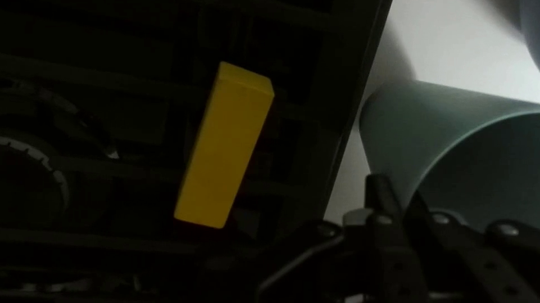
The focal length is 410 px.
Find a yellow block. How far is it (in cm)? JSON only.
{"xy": [225, 146], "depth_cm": 19.7}
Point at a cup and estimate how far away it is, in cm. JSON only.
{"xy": [492, 159], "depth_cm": 21.2}
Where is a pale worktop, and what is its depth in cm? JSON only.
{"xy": [444, 19], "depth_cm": 25.4}
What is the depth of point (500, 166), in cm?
20.8
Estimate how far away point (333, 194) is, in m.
0.30
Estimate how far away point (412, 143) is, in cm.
16.2
